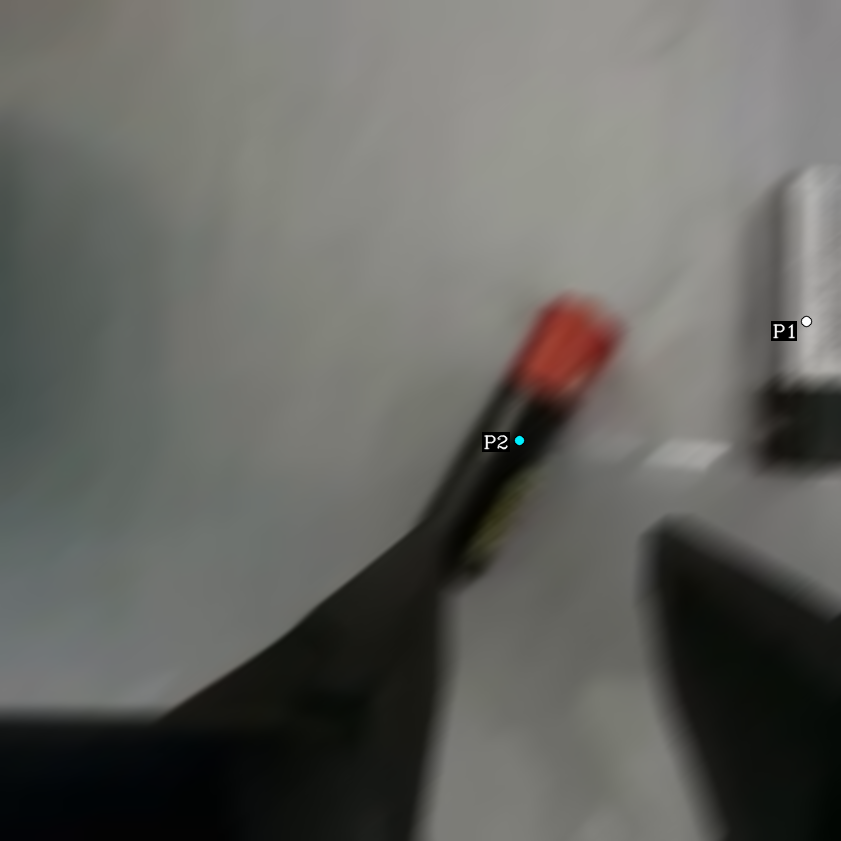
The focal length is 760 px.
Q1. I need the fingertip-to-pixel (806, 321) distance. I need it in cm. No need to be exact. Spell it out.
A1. six centimetres

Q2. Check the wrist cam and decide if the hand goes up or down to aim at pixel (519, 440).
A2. up

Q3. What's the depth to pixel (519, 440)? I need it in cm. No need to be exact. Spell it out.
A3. twelve centimetres

